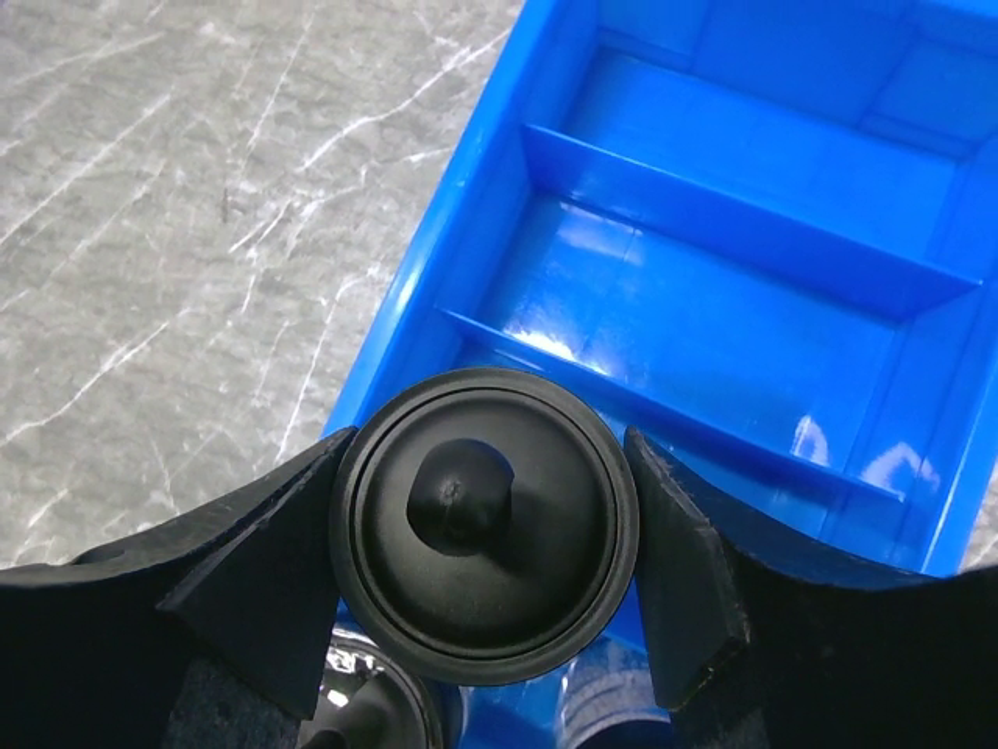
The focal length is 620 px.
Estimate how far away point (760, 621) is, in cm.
6.7
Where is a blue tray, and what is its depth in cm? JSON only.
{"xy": [711, 214], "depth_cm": 25.0}
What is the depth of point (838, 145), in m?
0.29
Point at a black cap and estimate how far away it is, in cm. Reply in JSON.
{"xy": [484, 529], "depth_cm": 10.4}
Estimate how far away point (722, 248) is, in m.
0.28
